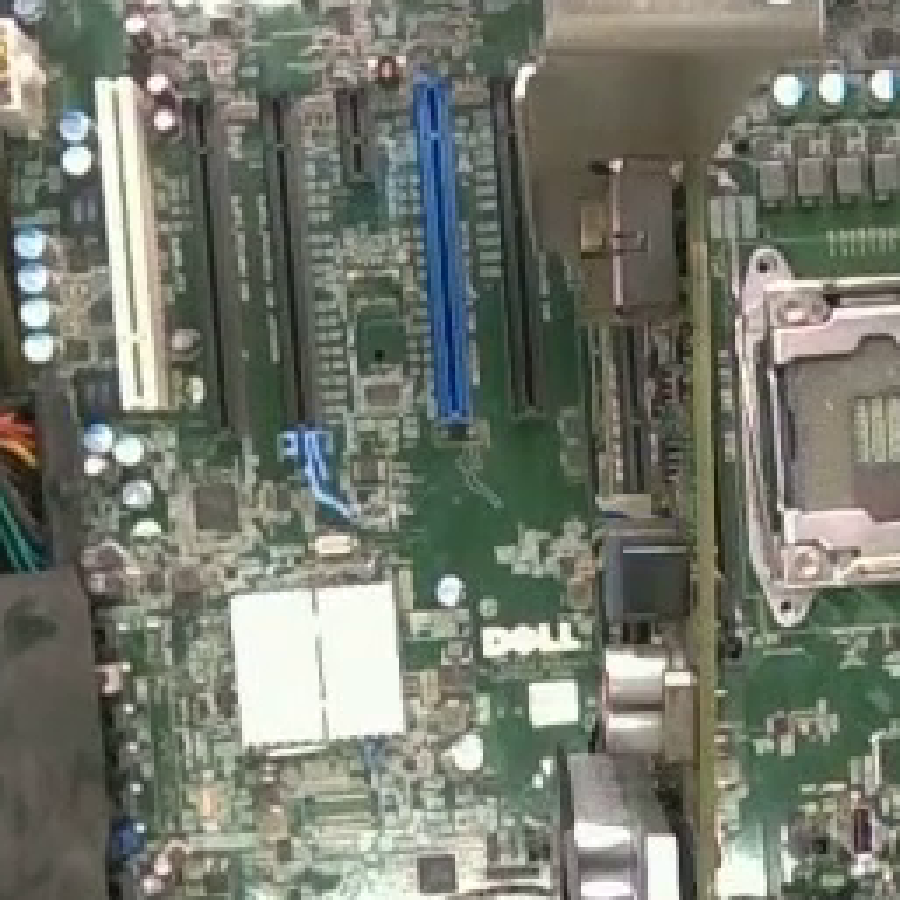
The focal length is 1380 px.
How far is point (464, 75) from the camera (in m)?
0.375
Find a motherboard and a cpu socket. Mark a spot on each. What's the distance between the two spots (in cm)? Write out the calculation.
Motherboard: at (376, 485), depth ≈ 37.9 cm
Cpu socket: at (873, 379), depth ≈ 38.0 cm
Offset across the image ≈ 14.0 cm
Depth offset = 38.0 − 37.9 = 0.1 cm
Straight-line distance = √(offset across the image² + depth offset²) = √(14.0² + 0.1²) = 14.0 cm
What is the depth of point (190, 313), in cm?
37.5
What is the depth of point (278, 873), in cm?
38.4
